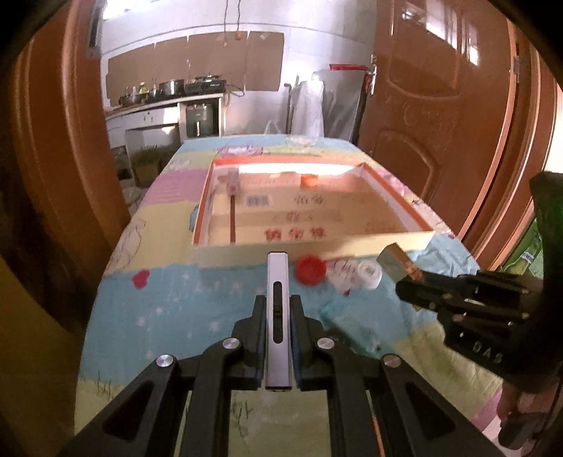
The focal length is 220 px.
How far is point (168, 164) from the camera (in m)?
0.423
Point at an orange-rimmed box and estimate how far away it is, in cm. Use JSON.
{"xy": [352, 213], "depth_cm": 29.9}
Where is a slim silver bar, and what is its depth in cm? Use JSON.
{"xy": [278, 348], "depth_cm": 8.5}
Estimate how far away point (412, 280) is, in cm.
14.4
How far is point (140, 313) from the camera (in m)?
0.163
